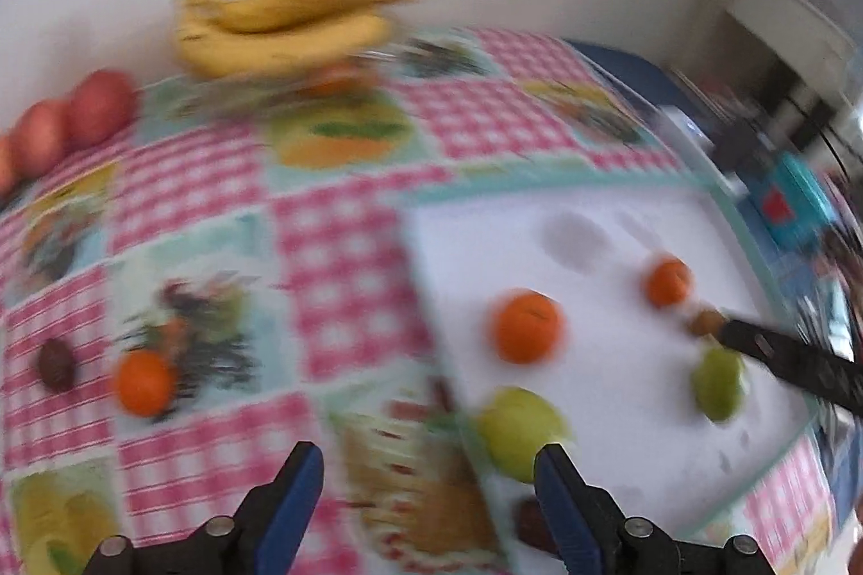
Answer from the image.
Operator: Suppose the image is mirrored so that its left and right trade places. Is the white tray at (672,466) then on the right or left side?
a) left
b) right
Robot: a)
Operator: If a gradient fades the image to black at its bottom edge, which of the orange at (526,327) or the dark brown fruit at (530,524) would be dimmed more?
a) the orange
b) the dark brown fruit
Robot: b)
